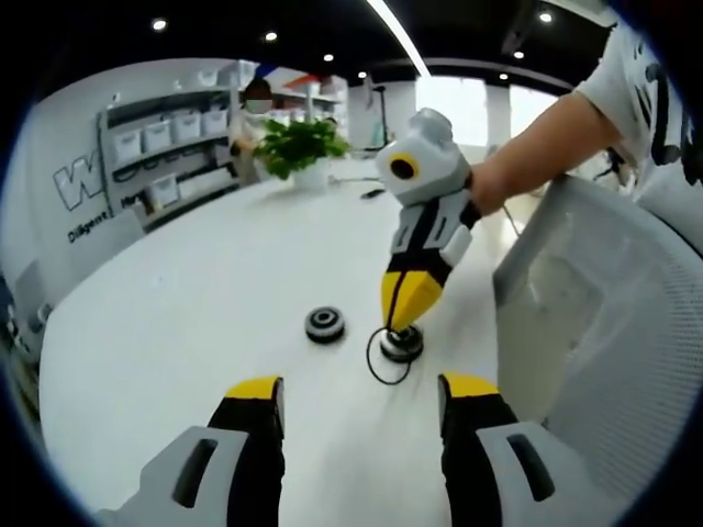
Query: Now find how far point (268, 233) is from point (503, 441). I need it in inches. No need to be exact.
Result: I'd say 21 in.
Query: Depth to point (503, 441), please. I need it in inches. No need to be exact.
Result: 2 in.
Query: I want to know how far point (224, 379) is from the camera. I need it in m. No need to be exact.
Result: That's 0.19 m.
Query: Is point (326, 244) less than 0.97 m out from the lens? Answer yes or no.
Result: yes
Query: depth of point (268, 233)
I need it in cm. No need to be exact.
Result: Around 51 cm.
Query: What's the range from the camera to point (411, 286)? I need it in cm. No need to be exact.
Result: It's roughly 17 cm from the lens.
